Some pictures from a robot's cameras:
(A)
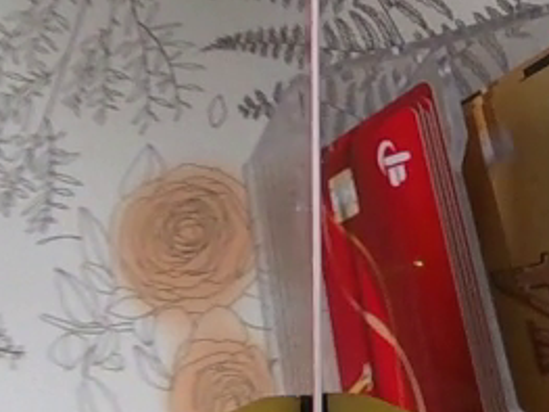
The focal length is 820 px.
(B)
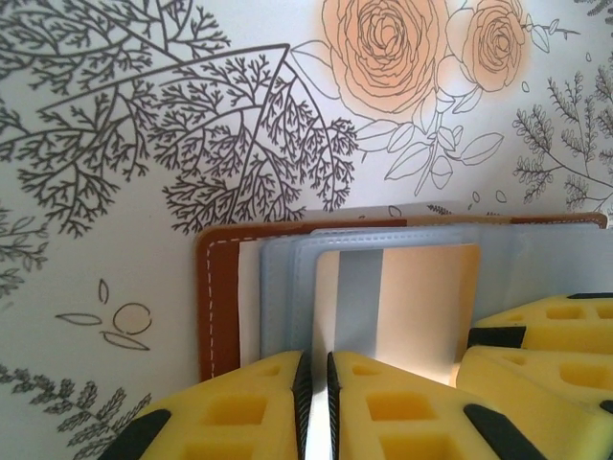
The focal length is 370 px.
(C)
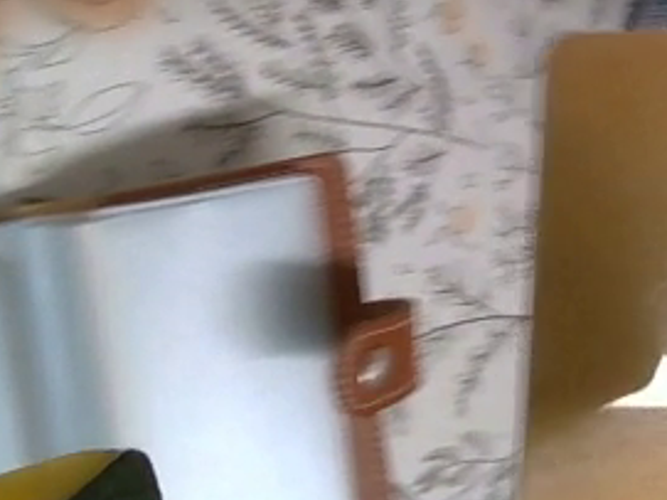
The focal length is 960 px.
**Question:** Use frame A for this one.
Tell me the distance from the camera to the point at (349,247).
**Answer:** Roughly 18 cm.

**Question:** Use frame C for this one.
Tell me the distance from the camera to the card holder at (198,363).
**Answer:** Roughly 23 cm from the viewpoint.

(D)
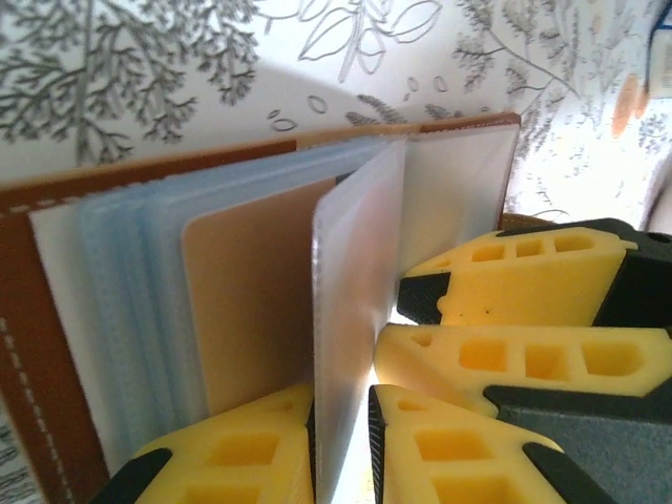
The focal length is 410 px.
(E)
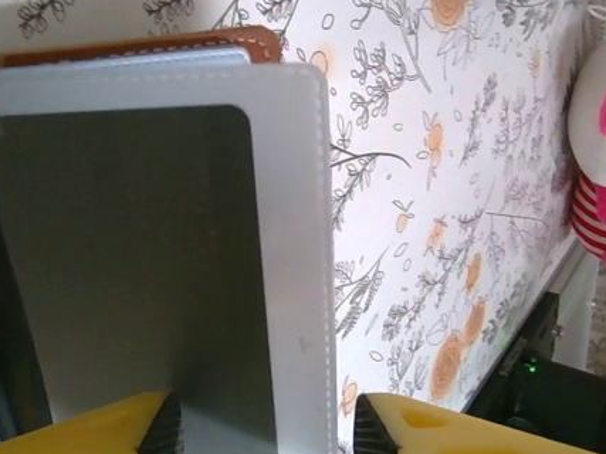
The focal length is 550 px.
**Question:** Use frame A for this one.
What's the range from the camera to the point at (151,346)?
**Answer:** The point at (151,346) sits about 21 cm away.

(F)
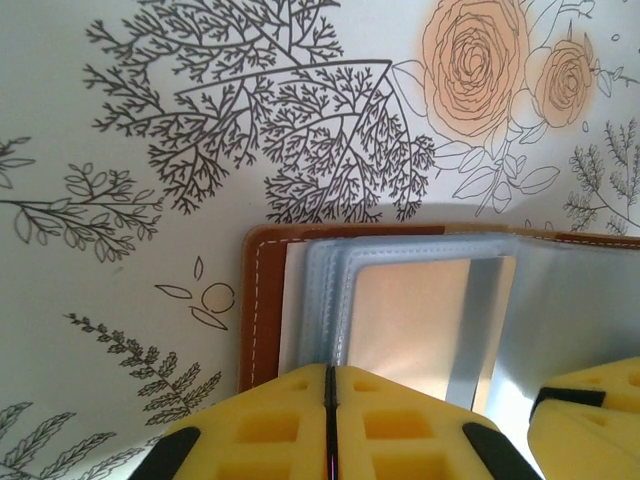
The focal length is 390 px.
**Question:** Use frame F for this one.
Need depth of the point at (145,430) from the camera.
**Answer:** Roughly 9 cm.

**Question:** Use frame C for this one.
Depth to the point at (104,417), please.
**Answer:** Looks like 22 cm.

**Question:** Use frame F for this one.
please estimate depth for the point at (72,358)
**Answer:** Roughly 8 cm from the viewpoint.

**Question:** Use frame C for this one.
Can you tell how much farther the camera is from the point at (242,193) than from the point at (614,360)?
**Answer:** Looks like 13 cm.

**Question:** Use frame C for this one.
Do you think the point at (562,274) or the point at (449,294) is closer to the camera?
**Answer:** the point at (562,274)

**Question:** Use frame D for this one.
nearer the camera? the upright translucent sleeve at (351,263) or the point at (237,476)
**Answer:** Should be the point at (237,476).

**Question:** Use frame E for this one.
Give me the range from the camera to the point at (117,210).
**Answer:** The point at (117,210) sits about 8 cm away.

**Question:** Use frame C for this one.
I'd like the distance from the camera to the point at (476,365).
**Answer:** It's roughly 32 cm from the lens.

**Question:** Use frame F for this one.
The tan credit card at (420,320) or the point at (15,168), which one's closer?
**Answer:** The point at (15,168), it seems.

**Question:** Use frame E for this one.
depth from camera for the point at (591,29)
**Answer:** Looks like 43 cm.

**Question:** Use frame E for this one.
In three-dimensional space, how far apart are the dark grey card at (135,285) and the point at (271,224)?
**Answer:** approx 3 cm

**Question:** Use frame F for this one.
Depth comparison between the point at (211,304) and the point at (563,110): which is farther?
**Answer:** The point at (563,110) is the farther one.

